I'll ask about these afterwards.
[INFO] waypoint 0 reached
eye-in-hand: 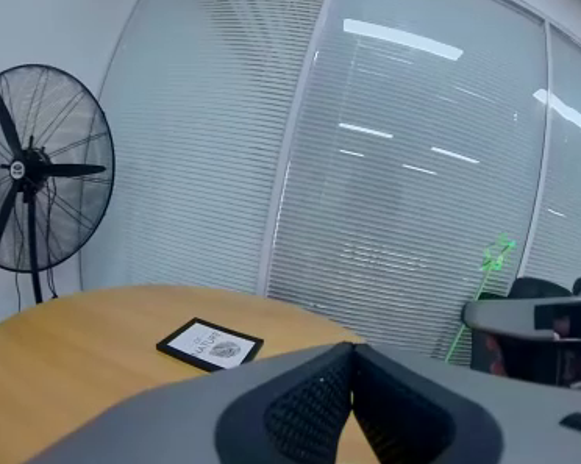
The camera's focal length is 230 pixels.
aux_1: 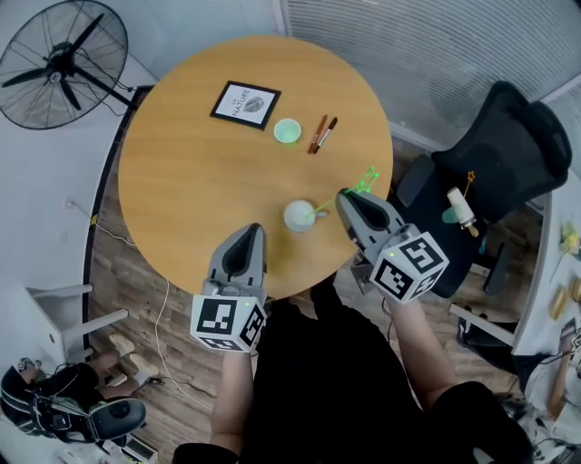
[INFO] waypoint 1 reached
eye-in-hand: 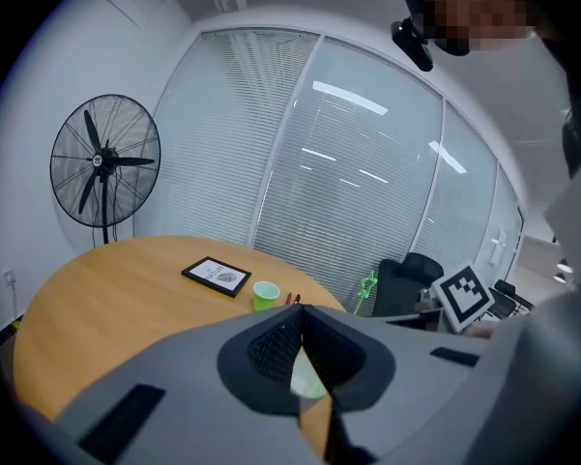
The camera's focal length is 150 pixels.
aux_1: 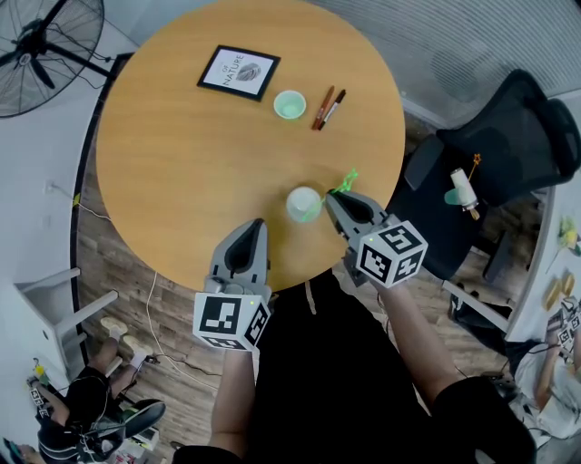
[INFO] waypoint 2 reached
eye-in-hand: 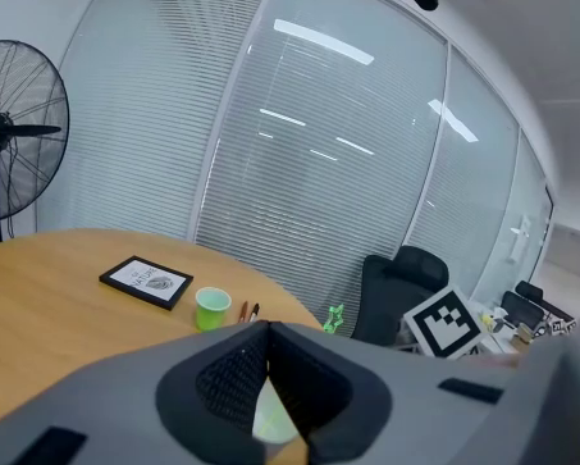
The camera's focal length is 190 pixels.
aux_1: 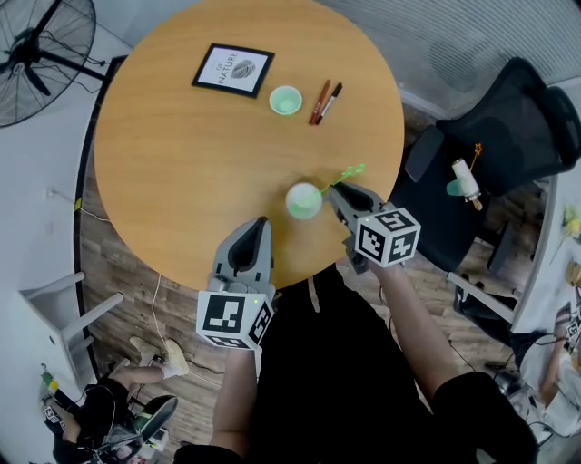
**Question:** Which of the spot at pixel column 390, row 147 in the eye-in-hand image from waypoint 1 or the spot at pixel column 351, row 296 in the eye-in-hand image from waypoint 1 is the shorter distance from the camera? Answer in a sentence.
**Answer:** The spot at pixel column 390, row 147 in the eye-in-hand image from waypoint 1 is closer.

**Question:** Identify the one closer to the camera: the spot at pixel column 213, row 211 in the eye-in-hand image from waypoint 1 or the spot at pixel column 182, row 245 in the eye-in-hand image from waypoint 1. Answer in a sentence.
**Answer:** The spot at pixel column 182, row 245 in the eye-in-hand image from waypoint 1 is the nearer one.

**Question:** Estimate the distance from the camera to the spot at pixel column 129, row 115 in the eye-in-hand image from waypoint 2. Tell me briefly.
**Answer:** About 24 inches.

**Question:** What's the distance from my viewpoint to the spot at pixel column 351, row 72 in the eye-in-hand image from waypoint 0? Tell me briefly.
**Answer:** 31 inches.

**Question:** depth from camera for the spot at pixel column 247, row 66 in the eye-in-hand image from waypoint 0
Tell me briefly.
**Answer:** About 34 inches.

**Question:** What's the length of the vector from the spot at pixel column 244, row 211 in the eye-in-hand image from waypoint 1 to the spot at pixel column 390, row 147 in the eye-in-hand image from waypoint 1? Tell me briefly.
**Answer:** Close to 40 inches.

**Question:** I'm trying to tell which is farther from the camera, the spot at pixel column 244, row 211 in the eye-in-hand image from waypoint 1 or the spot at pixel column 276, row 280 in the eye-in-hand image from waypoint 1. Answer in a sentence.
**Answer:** The farther one is the spot at pixel column 244, row 211 in the eye-in-hand image from waypoint 1.

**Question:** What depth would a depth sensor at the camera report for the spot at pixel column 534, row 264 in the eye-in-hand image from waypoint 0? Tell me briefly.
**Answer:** Close to 27 inches.

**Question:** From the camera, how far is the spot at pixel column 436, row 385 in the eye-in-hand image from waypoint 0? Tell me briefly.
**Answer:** Close to 2 inches.

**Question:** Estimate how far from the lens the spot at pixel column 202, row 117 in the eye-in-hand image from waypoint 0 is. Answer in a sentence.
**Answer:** I'd estimate 37 inches.

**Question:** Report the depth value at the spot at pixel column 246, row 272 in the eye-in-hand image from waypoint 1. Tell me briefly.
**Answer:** Roughly 21 inches.

